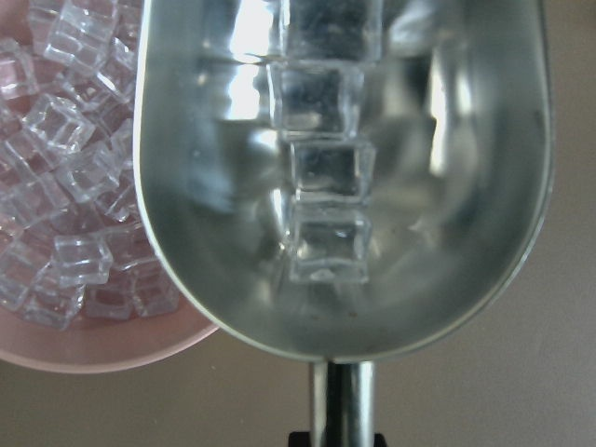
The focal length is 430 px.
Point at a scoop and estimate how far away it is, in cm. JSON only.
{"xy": [447, 234], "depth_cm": 11.7}
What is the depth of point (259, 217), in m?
0.113
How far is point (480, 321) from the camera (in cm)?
28.3
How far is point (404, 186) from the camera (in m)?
0.120
